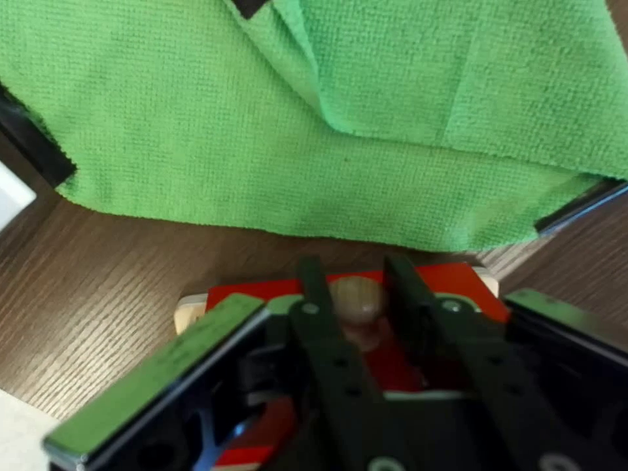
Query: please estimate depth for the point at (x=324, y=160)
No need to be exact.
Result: 20 centimetres
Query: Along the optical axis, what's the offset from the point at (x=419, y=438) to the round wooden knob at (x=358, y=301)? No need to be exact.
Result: 5 centimetres
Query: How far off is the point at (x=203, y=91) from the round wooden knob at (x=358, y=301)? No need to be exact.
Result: 10 centimetres
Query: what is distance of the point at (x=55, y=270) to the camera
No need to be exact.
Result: 21 centimetres
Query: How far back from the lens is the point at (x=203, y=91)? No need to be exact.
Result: 18 centimetres
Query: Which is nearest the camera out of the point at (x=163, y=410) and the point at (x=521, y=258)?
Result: the point at (x=163, y=410)
